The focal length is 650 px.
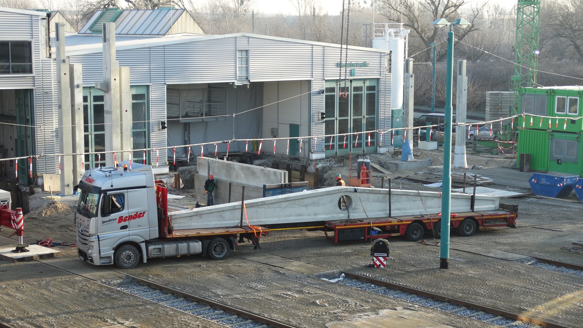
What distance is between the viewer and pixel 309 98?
37844mm

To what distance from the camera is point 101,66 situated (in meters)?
30.0

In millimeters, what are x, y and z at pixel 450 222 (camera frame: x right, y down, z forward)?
(5513, 2034, 22391)

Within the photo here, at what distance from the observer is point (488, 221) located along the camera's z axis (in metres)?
22.8

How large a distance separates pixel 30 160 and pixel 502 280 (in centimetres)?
2020

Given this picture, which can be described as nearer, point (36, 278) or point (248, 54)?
point (36, 278)

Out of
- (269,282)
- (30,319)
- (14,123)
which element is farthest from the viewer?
(14,123)

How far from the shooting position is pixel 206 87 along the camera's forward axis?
1521 inches

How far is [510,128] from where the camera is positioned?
51000mm

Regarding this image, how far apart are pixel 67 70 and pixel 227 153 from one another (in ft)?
24.3

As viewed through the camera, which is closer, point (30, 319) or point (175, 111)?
point (30, 319)

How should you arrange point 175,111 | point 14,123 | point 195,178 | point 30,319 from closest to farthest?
1. point 30,319
2. point 195,178
3. point 14,123
4. point 175,111

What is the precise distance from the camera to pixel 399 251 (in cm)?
1986

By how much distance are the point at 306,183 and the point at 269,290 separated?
697 cm

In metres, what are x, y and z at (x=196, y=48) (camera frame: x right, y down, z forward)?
(-4.91, -5.92, 33.25)

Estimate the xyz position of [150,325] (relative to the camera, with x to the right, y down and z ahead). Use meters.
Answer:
(-2.76, 3.17, 12.67)

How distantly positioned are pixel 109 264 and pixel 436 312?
884cm

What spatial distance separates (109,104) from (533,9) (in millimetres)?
40898

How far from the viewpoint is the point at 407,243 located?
2119cm

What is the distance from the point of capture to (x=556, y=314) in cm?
1357

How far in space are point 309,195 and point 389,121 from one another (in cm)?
2242

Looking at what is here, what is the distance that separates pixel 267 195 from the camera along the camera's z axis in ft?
69.6

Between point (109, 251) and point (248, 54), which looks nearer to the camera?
point (109, 251)
